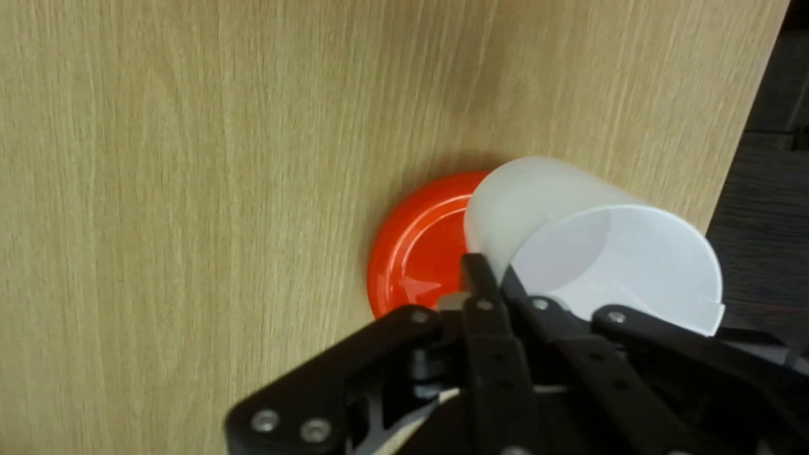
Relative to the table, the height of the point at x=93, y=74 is 0.000 metres.
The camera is 0.271 metres above the table.
